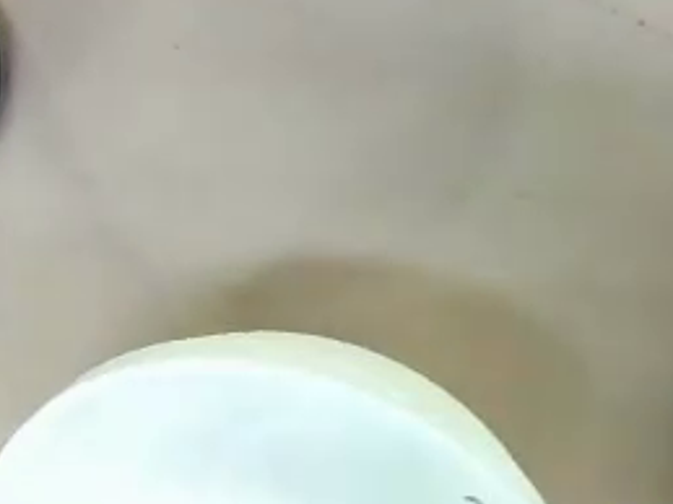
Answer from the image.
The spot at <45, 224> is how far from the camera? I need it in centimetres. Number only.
19.3
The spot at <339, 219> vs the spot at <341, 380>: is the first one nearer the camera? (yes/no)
no
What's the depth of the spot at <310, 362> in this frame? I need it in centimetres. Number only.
14.8
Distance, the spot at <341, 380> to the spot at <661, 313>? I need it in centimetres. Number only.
6.6
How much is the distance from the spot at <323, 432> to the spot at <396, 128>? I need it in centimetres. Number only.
5.7
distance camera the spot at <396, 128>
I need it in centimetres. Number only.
17.0
